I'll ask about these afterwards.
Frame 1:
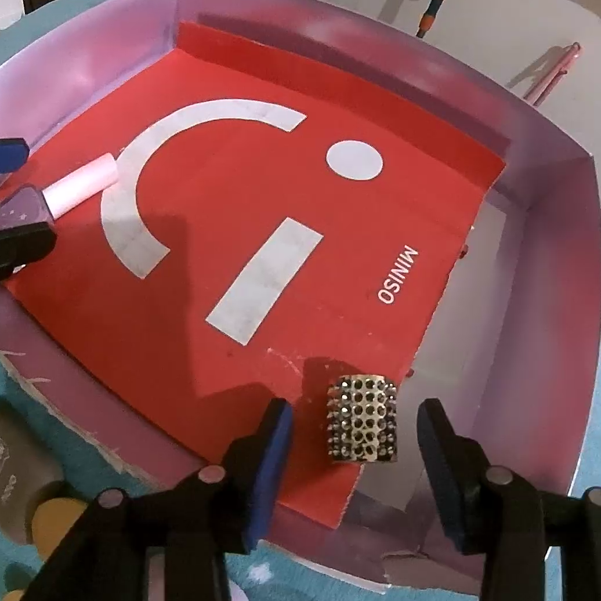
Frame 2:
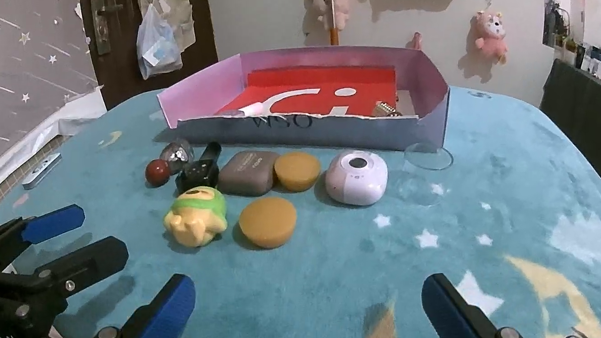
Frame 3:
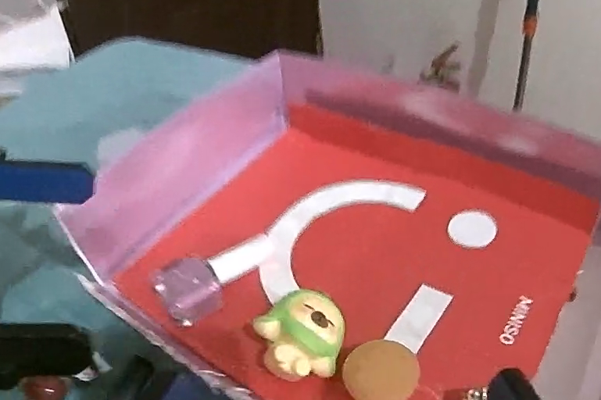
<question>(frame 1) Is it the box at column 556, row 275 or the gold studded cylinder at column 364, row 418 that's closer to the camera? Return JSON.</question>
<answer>{"answer": "gold studded cylinder"}</answer>
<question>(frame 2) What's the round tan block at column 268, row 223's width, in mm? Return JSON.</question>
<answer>{"answer_mm": 38}</answer>
